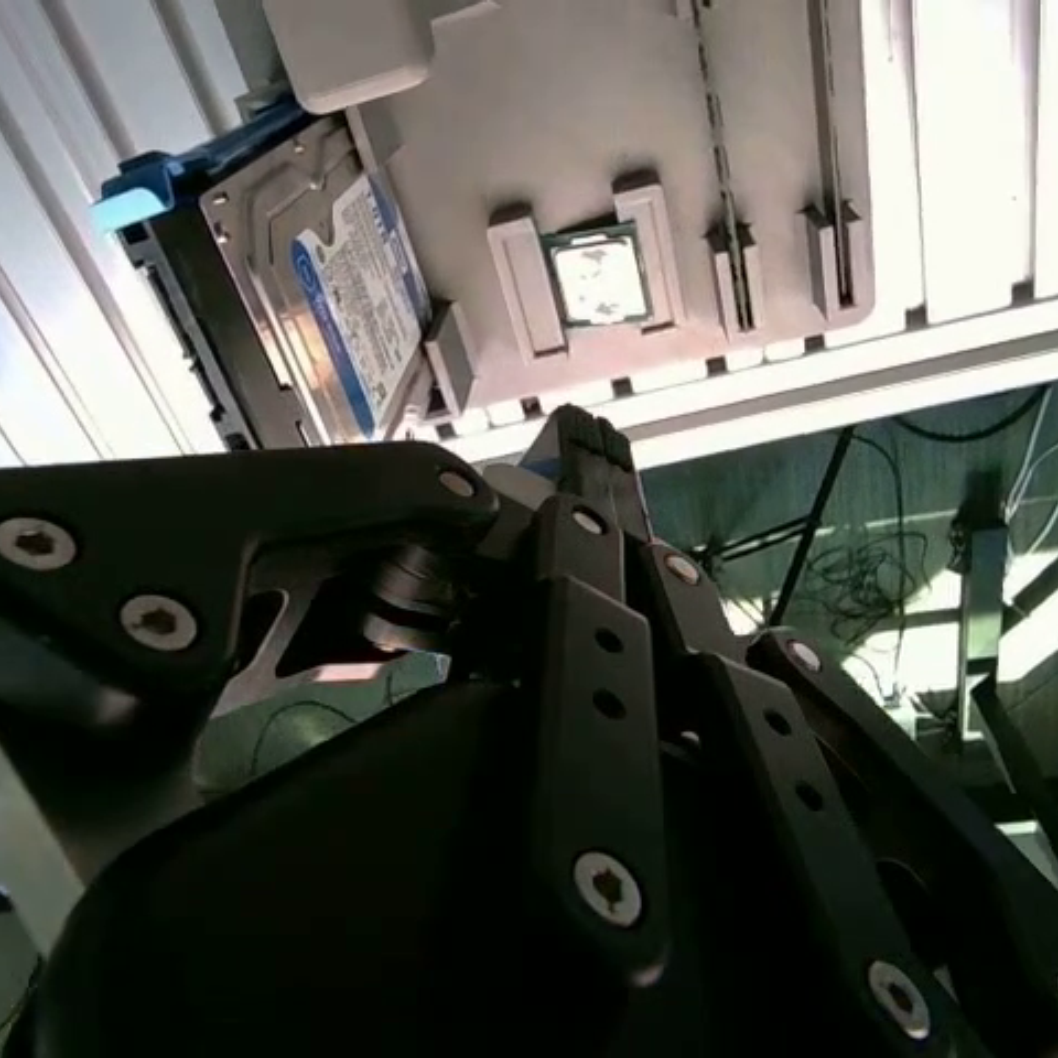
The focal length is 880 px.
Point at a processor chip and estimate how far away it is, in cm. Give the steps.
Pixel: (598, 276)
Opposite edges: (589, 233), (606, 324)
Apparent span = √((606 − 589)² + (324 − 233)²) = 93 px
Actual span ≈ 3.5 cm
Distance = focal length × actual span / apparent span = 880 × 3.5 / 93 = 33.1 cm
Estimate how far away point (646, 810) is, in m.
0.075
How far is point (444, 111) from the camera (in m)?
0.306
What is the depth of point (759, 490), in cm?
135.8
